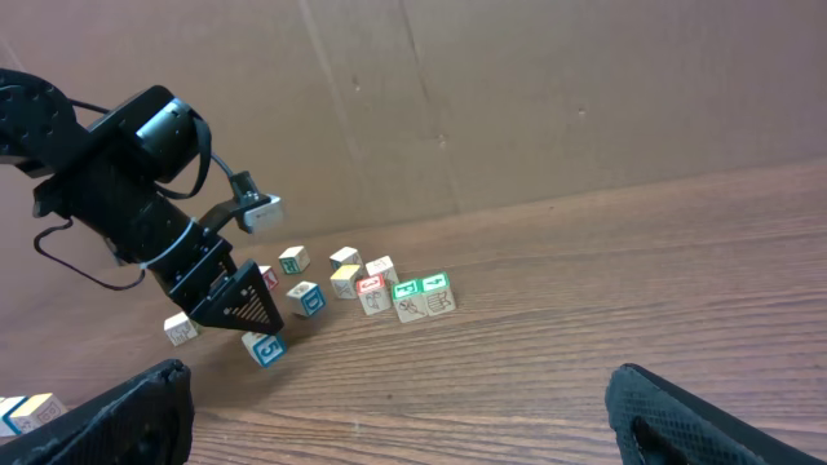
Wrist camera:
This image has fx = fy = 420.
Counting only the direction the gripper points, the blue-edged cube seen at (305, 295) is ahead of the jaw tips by 13.9 in.
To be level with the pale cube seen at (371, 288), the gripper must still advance 12.8 in.
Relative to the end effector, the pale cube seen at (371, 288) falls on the left.
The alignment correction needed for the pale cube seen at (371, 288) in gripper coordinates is 1.8 in left and 7.1 in down.
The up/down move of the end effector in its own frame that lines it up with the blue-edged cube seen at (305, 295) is 8.2 in down.
